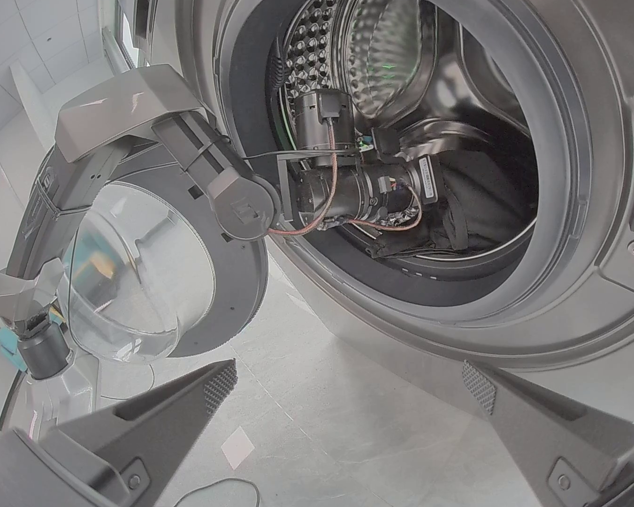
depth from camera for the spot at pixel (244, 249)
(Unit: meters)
Maybe 0.359 m.

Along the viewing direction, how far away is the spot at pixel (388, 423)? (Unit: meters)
0.423 m from the camera.

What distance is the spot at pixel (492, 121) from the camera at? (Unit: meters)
Roughly 0.267 m.

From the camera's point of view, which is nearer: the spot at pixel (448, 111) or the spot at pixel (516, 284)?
That's the spot at pixel (516, 284).

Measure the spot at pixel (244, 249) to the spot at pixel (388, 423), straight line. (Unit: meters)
I get 0.434 m.

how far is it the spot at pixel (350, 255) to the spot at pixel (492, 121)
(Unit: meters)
About 0.287 m.

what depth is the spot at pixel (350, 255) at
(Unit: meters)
I'd estimate 0.330 m.

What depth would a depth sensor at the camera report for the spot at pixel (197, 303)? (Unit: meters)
Somewhere near 0.367 m.

